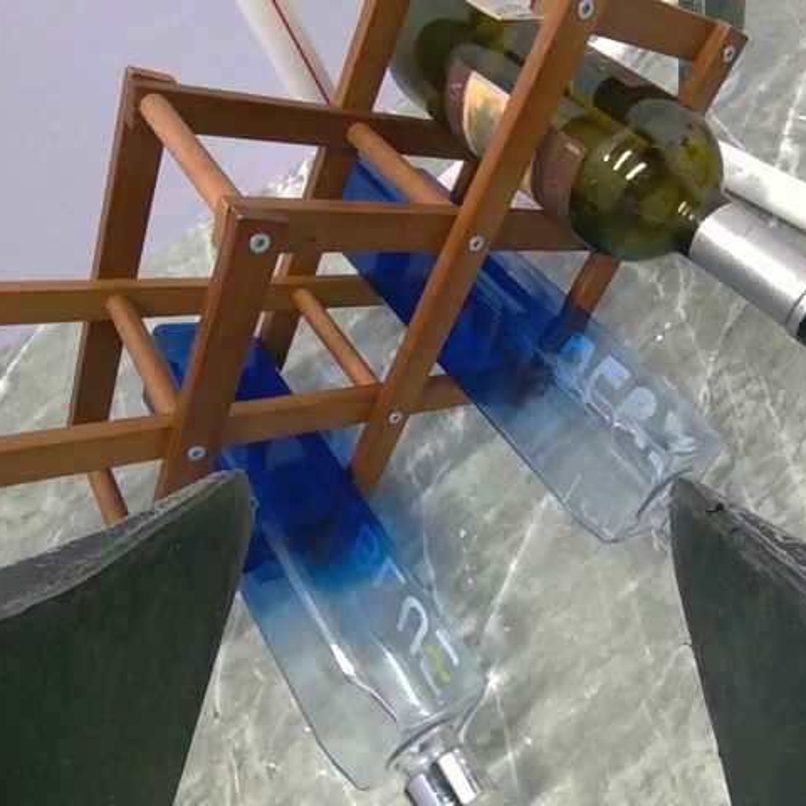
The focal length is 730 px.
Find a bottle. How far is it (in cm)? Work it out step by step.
Position in the image: (383, 675)
Opposite edges: (278, 668), (419, 582)
Size in the image = √((419 − 278)² + (668 − 582)²) = 165 px
Real size ≈ 7.6 cm
Depth = focal length × real size / size in the image = 730 × 7.6 / 165 = 33.6 cm
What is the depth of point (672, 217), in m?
0.302
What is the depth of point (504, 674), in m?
0.388
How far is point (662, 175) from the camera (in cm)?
30.0
